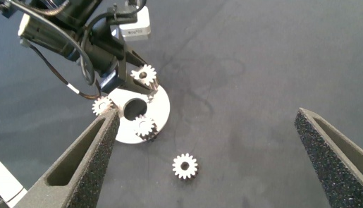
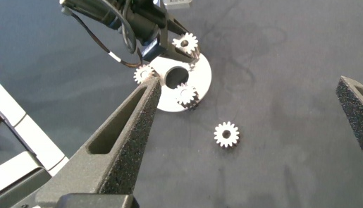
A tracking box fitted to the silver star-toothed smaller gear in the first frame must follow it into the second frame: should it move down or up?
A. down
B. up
B.
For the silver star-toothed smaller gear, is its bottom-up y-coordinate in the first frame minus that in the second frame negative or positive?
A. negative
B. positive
A.
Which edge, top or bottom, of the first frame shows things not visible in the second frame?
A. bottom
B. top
B.
